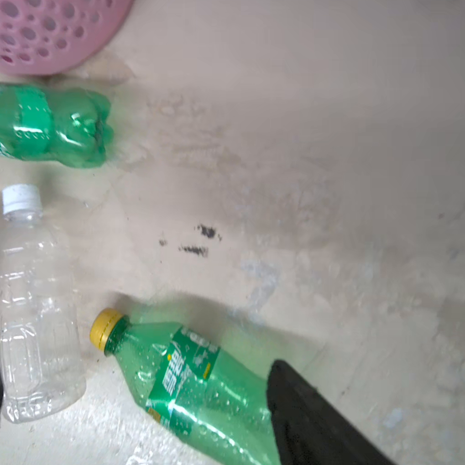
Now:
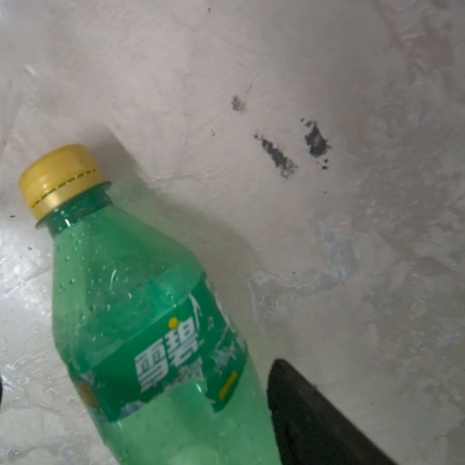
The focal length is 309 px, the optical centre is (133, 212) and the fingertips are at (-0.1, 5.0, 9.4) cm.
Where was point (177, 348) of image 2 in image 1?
[175, 366]
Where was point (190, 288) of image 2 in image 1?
[171, 337]
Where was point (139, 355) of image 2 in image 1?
[163, 379]
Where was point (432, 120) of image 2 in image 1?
[252, 184]
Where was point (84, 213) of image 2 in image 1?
[120, 336]
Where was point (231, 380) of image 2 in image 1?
[208, 367]
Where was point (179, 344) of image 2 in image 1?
[175, 364]
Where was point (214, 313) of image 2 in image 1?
[188, 342]
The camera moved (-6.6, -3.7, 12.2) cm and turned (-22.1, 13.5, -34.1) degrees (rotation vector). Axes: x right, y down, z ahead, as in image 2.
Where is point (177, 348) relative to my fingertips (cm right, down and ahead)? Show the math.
Match in image 1: (175, 366)
Lens distortion: small
With the camera's turn undone = (175, 366) rotated by (22.1, -13.5, 34.1) degrees = (52, 220)
Shift in y = 220 − 348 = -128 px
Pixels from centre = 220 − 212 = 8 px
Depth = (focal length × move down − pixels from centre × move ahead) / shift = (309 × (-3.7) − 8 × 12.2) / (-128) = (-1143.3 − 97.6) / (-128) = -1240.9 / (-128) = 9.7 cm
Right of the camera ≈ 1.4 cm
Down from the camera ≈ 4.0 cm
Offset = (right, down, depth) − fingertips = (1.4, 4.0, 9.7) − (-0.1, 5.0, 9.4) = (1.5, -1.0, 0.3) cm
Between the fingers? maybe
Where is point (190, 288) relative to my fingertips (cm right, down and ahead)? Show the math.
Match in image 1: (171, 337)
Lens distortion: small
With the camera's turn undone = (171, 337) rotated by (22.1, -13.5, 34.1) degrees = (62, 198)
Shift in x = 62 − 190 = -128 px
Pixels from centre = 62 − 133 = -71 px
Depth = (focal length × move right − pixels from centre × move ahead) / shift = (309 × (-6.6) − (-71) × 12.2) / (-128) = (-2039.4 − (-866.2)) / (-128) = -1173.2 / (-128) = 9.2 cm
Right of the camera = (x − centre x) × depth / focal length = (190 − 133) × 9.2 / 309 = 1.7 cm
Down from the camera = (y − centre y) × depth / focal length = (288 − 212) × 9.2 / 309 = 2.3 cm
Offset = (right, down, depth) − fingertips = (1.7, 2.3, 9.2) − (-0.1, 5.0, 9.4) = (1.8, -2.7, -0.2) cm
Between the fingers? no
